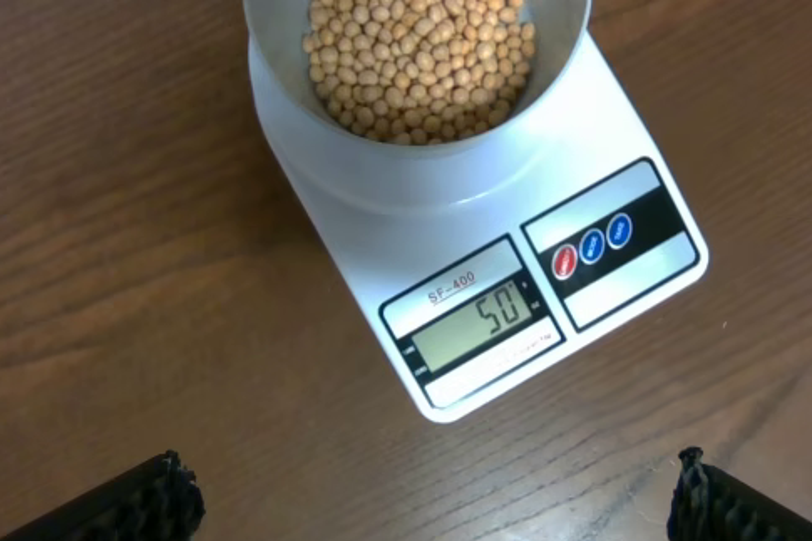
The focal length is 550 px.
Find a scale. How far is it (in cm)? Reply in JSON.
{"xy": [511, 237], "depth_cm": 24.3}
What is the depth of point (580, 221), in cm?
24.5
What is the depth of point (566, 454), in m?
0.26
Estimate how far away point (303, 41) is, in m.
0.22
